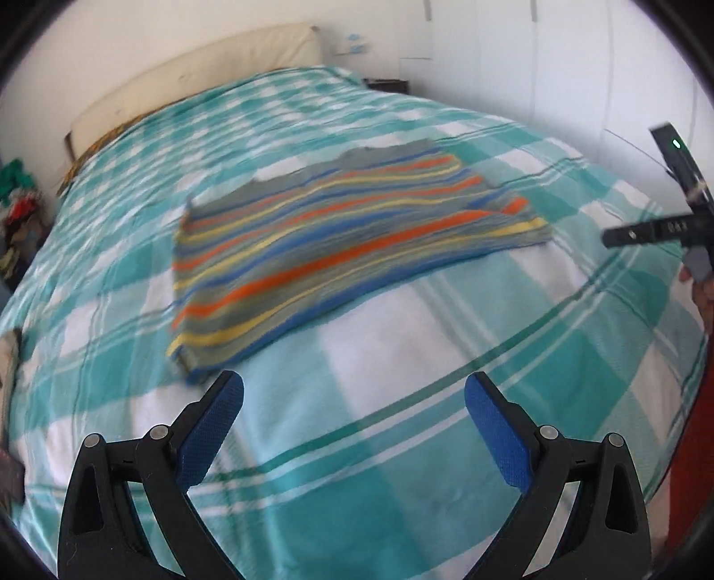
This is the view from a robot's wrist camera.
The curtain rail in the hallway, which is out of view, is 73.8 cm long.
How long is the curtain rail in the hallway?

The curtain rail in the hallway is 73.8 cm long.

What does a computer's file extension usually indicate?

The file's type or format

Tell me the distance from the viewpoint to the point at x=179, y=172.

Approximately 55.5cm.

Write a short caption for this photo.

Gripper facing striped fabric on a checked bedspread

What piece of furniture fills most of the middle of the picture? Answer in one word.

Bed

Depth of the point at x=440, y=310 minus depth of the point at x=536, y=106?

Approximately -62.9cm.

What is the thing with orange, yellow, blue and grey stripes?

A folded striped cloth item

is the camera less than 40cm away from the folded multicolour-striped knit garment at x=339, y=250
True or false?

True.

